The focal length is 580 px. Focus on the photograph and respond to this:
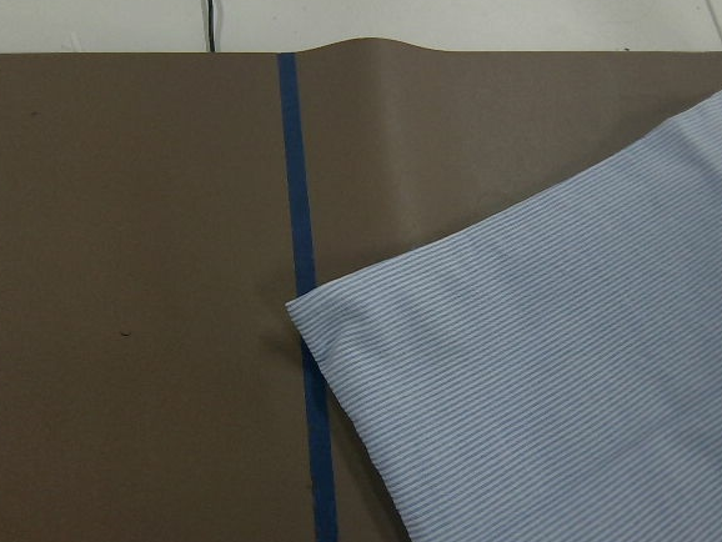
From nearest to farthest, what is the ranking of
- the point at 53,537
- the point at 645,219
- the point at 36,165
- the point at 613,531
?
the point at 53,537
the point at 613,531
the point at 36,165
the point at 645,219

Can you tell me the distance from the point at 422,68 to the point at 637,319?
186 millimetres

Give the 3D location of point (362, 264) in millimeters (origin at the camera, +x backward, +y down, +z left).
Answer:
(-299, -4, -1)

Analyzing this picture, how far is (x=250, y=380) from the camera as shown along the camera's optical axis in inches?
10.72

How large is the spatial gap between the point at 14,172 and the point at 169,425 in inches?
5.99

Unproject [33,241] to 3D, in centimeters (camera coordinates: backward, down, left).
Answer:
(-28.2, -1.4, 15.9)

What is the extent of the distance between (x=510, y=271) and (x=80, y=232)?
21.8 centimetres

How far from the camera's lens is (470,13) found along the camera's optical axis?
437 millimetres

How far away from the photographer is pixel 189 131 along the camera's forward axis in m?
0.314

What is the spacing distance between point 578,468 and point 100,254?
25.1cm

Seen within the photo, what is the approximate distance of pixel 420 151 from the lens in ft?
1.071

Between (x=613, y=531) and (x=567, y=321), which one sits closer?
(x=613, y=531)

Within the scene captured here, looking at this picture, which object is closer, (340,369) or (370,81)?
(340,369)

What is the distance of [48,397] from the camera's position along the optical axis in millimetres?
259

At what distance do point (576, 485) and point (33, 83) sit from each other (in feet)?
1.128

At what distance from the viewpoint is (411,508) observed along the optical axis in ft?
0.846

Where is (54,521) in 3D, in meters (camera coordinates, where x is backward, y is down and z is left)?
(-0.242, 0.105, 0.129)

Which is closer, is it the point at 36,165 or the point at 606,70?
the point at 36,165

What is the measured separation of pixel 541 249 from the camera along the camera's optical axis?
0.309 meters

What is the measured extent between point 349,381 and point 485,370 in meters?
0.067

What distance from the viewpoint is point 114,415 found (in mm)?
260

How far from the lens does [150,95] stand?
1.044 ft

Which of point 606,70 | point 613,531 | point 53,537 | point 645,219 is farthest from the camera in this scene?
point 606,70
